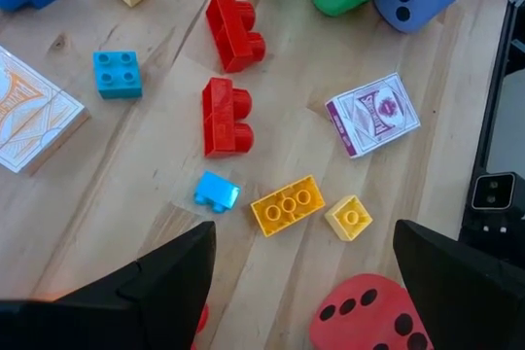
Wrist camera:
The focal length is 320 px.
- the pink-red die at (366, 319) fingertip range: 0.168 m
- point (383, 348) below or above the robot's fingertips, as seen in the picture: below
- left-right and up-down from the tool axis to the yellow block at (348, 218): right by 0.057 m; down by 0.087 m
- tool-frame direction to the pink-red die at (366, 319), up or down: down
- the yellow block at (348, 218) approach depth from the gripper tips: 0.180 m
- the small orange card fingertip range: 0.236 m
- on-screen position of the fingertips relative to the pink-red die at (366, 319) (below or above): above
